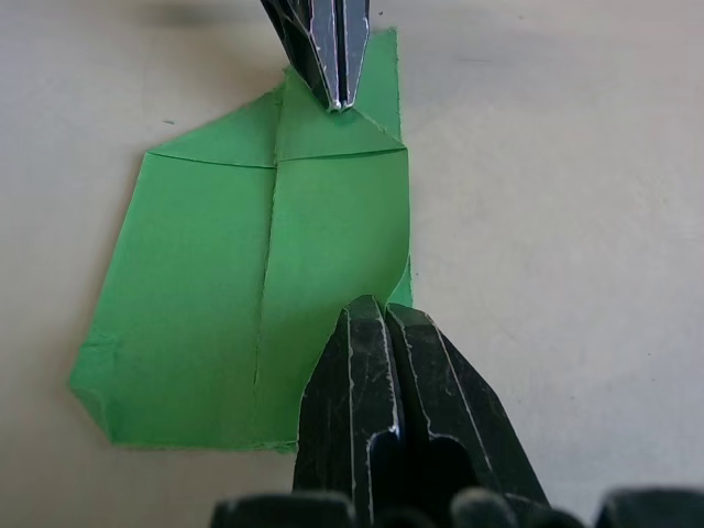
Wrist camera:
<question>Please verify whether the lens is less than 0.06 m from the surface at (162,127).</question>
<answer>No</answer>
<question>For this image, is the surface at (228,323) less than 0.2 m away from the camera?</question>
<answer>Yes</answer>
<question>Depth of the surface at (474,45) from the viewer? Report lengths in m. No need to be exact.</question>
<answer>0.15 m</answer>
<question>camera to the surface at (424,207) distance pls
Report lengths in m. No need to be exact.</question>
<answer>0.12 m</answer>
